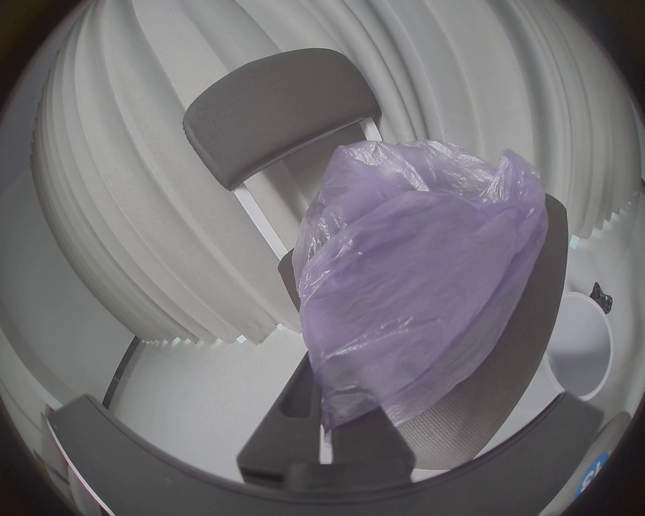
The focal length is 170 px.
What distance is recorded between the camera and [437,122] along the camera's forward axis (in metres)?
0.240

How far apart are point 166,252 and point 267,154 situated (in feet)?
1.636

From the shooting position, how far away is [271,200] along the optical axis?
43.0 centimetres

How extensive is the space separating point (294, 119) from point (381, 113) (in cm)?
20.2

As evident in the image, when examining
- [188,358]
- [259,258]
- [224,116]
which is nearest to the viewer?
[224,116]

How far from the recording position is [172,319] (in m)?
0.806

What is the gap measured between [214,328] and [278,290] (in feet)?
1.583

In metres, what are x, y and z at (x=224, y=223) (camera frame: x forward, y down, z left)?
(0.431, -0.096, 0.264)

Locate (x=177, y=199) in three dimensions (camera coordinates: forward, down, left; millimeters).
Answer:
(368, -159, 384)

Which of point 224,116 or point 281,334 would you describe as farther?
point 281,334

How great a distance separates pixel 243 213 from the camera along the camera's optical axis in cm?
44.1

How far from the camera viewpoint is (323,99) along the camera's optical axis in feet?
0.897

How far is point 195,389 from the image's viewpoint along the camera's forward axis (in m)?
0.678

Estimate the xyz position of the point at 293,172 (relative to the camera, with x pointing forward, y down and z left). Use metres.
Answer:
(0.402, -0.214, 0.069)

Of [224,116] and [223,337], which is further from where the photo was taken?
[223,337]

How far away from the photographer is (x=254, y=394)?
0.571 meters

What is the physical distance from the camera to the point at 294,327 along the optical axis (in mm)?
688

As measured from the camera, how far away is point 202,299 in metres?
0.584

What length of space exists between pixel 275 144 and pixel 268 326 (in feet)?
2.377

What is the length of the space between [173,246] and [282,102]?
0.541 meters

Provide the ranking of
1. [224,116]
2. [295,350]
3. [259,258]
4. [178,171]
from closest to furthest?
[224,116], [178,171], [259,258], [295,350]

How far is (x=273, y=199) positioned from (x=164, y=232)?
1.303 ft

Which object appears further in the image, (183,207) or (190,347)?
(190,347)
